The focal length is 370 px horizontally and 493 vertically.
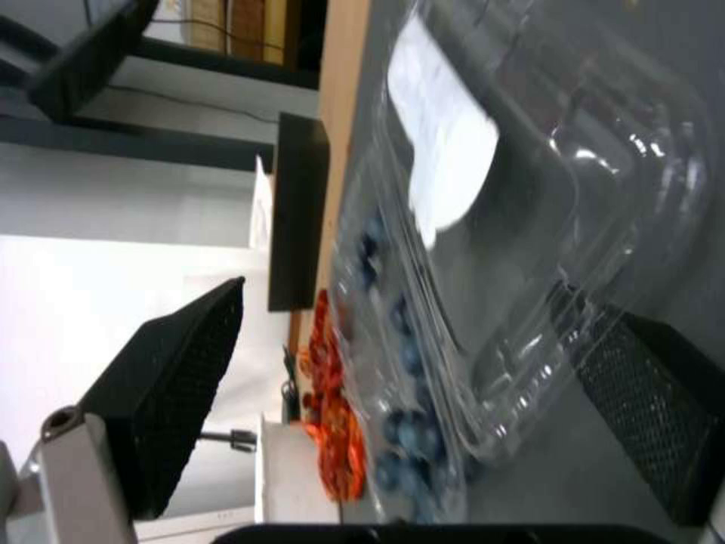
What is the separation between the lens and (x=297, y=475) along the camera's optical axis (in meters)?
0.423

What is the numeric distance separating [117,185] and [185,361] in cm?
84.9

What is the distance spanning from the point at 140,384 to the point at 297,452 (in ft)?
1.314

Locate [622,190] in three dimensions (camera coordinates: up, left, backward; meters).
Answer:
(0.021, -0.082, -0.115)

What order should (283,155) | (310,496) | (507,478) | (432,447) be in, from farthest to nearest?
(283,155) → (310,496) → (432,447) → (507,478)

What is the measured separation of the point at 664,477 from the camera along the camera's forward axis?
0.076 metres

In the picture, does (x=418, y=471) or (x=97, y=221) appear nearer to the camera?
(x=418, y=471)

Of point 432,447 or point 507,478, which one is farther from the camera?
point 432,447

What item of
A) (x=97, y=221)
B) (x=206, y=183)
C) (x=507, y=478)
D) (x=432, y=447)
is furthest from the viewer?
(x=206, y=183)

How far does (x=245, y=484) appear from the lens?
1.060 m

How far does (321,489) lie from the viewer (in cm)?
42.1

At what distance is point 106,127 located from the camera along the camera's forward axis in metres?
0.701

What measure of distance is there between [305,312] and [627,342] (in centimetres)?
64.9

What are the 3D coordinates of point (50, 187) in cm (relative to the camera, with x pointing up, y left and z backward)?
(13.3, 60.8, -70.6)

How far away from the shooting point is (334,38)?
1.749ft

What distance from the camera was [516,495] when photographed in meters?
0.158

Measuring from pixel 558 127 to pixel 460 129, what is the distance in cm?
3.9

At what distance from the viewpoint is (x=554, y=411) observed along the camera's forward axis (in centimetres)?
13.9

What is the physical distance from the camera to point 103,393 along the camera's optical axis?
0.070 meters

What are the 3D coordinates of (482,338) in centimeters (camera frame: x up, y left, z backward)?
(-2.3, -5.8, -17.9)

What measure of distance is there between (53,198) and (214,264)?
1.029 feet

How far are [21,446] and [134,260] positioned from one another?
0.467 meters

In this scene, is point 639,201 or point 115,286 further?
point 115,286
